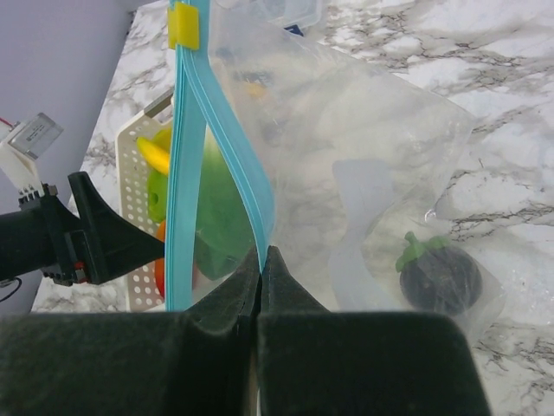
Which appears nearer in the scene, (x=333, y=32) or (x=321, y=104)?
(x=321, y=104)

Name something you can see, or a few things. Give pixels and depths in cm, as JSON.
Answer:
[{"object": "yellow slider", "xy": [183, 26], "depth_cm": 11.6}, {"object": "bag", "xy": [363, 147], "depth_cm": 39.6}, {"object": "blue zipper", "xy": [186, 173], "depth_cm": 13.9}, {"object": "dark purple eggplant", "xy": [440, 276], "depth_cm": 31.9}, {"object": "strip", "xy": [261, 253], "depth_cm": 12.0}]

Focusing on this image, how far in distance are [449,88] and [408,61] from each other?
6.4cm

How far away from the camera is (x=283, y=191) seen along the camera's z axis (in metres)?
0.371

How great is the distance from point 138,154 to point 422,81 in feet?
1.326

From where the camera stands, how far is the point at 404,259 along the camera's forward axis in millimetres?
346

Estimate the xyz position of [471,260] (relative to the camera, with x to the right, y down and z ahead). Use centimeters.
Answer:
(17.9, 4.7, 31.5)

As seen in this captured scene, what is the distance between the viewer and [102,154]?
2.186 feet

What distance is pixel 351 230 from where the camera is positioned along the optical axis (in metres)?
0.387

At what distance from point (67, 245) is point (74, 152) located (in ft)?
1.729

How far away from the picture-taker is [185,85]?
0.124m

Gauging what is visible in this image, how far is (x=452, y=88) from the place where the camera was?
36.9 centimetres

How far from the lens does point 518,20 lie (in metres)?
0.354

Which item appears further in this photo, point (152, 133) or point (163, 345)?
point (152, 133)

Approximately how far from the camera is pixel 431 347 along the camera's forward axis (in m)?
0.031

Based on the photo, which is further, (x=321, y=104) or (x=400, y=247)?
(x=321, y=104)

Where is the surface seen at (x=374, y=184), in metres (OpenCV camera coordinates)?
(0.108, -0.029, 0.386)

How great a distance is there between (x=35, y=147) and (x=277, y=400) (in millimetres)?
356
